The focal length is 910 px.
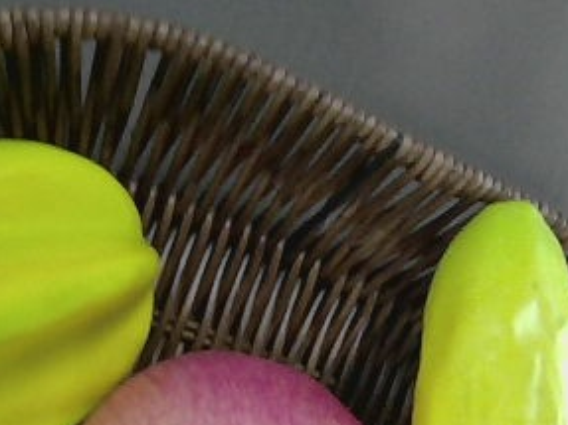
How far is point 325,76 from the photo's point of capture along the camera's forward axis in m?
0.27

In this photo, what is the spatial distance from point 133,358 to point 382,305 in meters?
0.09

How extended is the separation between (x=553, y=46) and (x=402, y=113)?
5.5 centimetres

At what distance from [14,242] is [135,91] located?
0.192 ft

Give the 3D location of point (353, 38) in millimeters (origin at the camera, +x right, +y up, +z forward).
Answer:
(20, 50, 276)

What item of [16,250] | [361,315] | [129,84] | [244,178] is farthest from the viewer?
[361,315]

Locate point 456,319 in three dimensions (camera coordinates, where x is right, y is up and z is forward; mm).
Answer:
(38, -24, 206)

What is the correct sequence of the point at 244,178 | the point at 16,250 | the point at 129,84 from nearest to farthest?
the point at 16,250, the point at 129,84, the point at 244,178

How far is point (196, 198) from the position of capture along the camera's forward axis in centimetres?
25.0

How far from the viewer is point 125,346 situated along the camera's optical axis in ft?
0.68

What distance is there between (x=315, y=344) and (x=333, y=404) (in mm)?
58

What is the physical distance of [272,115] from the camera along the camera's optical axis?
0.23 m

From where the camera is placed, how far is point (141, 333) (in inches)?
8.30

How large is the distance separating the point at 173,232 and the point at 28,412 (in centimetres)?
7.5

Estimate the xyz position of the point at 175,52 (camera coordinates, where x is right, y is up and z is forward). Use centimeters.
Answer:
(-2.5, 3.7, 21.4)

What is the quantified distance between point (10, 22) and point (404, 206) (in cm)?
10.8

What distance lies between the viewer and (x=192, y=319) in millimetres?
254

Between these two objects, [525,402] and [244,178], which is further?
[244,178]

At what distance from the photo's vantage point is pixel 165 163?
0.24 meters

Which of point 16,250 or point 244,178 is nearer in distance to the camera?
point 16,250

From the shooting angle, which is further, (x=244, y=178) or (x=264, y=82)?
(x=244, y=178)

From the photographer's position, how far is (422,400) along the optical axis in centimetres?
20.4

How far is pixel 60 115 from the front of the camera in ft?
0.74
